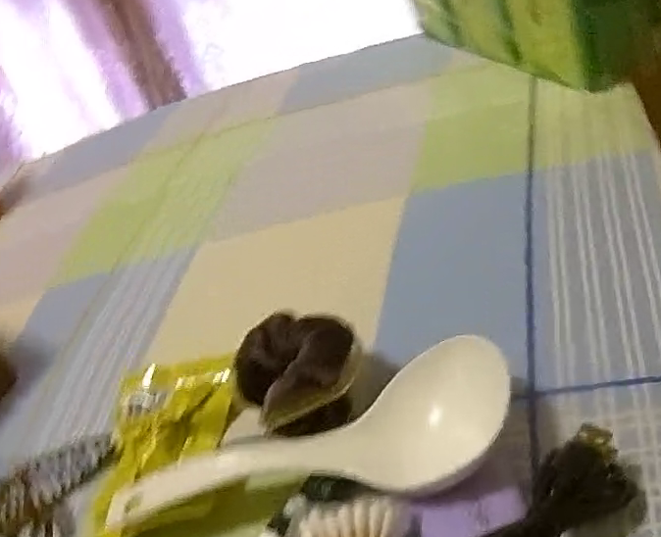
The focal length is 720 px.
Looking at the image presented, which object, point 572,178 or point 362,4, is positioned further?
point 362,4

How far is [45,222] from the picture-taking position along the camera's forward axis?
2.150ft

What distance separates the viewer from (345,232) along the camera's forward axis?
44.6cm

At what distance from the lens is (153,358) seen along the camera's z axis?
0.422m

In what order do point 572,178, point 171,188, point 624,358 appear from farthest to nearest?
point 171,188 > point 572,178 > point 624,358

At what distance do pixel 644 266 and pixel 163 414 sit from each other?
25.2cm

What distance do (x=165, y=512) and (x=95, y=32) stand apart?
1504mm

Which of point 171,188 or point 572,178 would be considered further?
point 171,188

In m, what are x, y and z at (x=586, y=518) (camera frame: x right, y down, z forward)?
(0.084, 0.083, 0.222)

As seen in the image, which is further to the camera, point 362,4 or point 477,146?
point 362,4

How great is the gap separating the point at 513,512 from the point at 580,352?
95 millimetres

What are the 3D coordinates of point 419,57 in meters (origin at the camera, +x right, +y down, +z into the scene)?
(0.070, -0.188, 0.627)

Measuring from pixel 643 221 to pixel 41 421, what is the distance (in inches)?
14.40

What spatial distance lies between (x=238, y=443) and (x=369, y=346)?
0.080 metres

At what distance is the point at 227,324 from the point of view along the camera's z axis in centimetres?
41.9

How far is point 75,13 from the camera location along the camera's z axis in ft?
5.045

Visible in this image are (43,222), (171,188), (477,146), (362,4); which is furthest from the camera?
(362,4)

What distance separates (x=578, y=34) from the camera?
1.497ft

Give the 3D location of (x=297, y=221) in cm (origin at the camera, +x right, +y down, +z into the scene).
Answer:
(-2.2, -3.0, 47.7)

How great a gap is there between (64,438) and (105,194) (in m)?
0.297

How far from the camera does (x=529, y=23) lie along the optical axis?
0.498m

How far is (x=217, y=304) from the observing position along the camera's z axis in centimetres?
43.8

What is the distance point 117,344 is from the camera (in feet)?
1.475
